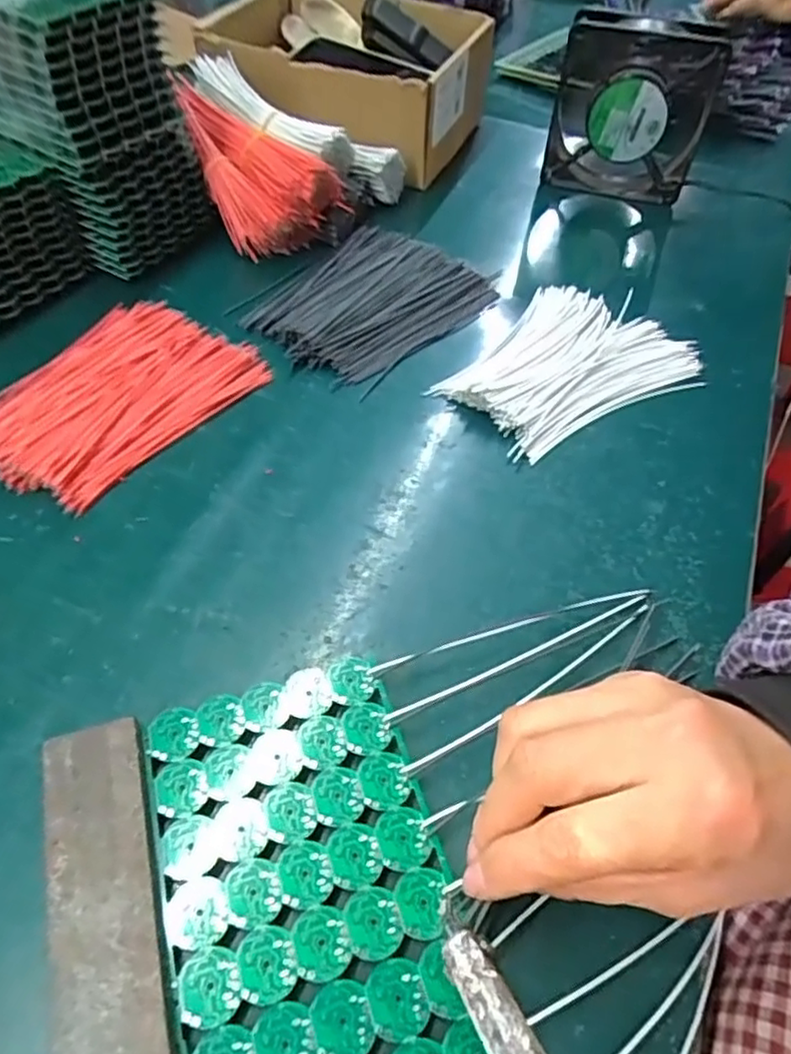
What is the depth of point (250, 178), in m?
0.47
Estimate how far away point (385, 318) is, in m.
0.46
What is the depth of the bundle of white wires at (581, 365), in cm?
41.6
